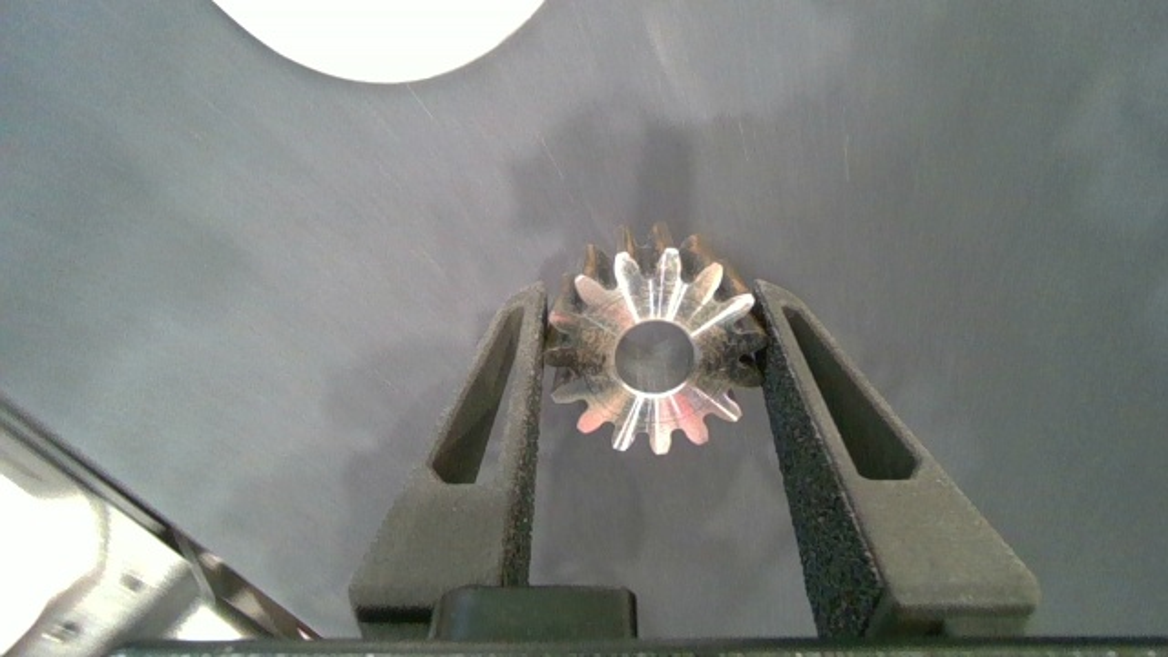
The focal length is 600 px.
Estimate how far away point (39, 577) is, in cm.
30.5
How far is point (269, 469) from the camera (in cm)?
23.5
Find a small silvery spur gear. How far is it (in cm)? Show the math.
Pixel: (643, 334)
Edge pixels: (646, 434), (666, 230)
Apparent span = √((666 − 646)² + (434 − 230)²) = 205 px
Real span ≈ 4.0 cm
Depth = focal length × real span ÷ apparent span = 600 × 4.0 ÷ 205 = 11.7 cm
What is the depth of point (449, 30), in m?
0.183
